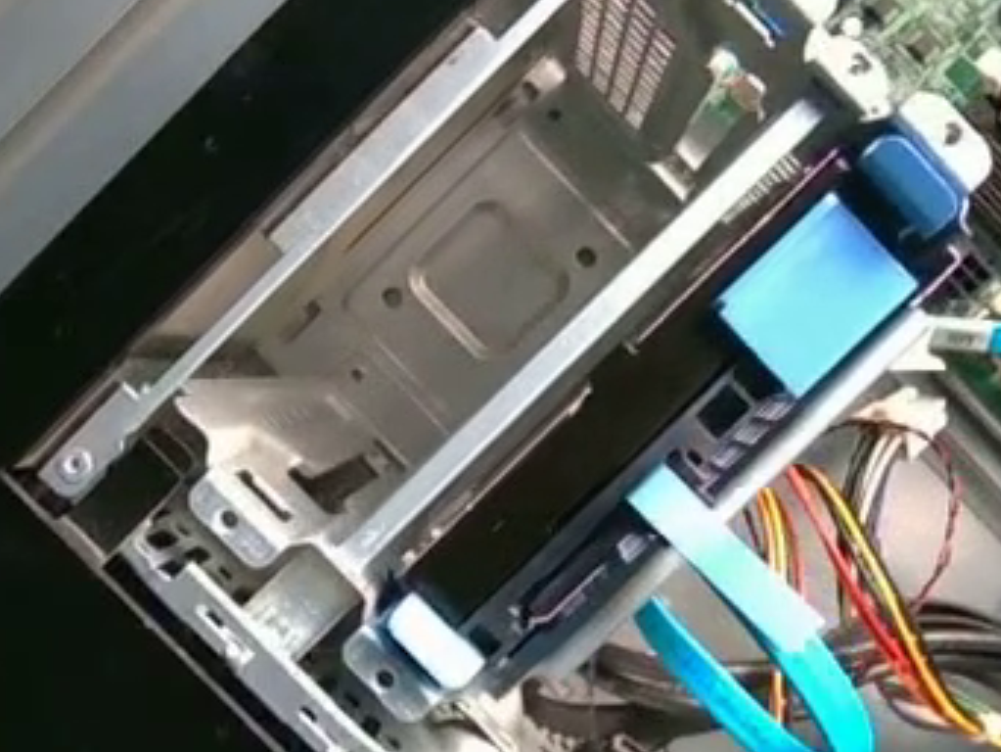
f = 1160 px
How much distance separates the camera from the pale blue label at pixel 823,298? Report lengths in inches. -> That's 7.3 in.
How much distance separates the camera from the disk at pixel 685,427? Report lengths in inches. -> That's 7.6 in.
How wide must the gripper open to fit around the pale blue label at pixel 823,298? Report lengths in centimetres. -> It's about 2.7 cm across.
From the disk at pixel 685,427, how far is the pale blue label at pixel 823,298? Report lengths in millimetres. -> Around 30 mm.
